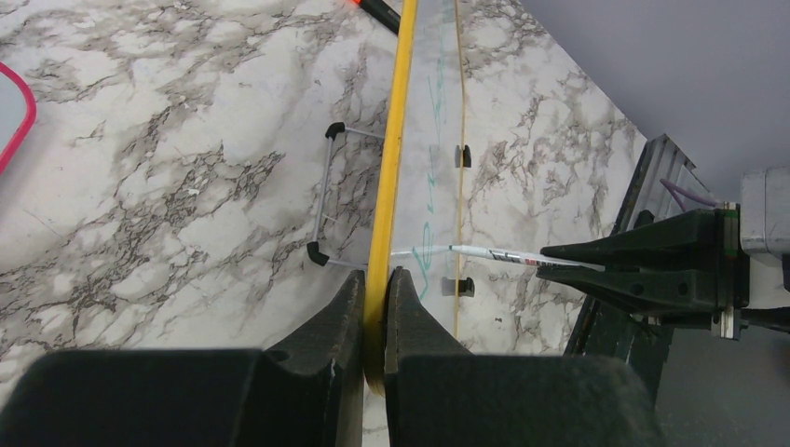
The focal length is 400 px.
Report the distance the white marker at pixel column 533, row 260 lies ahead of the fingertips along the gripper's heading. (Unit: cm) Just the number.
11
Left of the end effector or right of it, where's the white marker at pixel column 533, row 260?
right
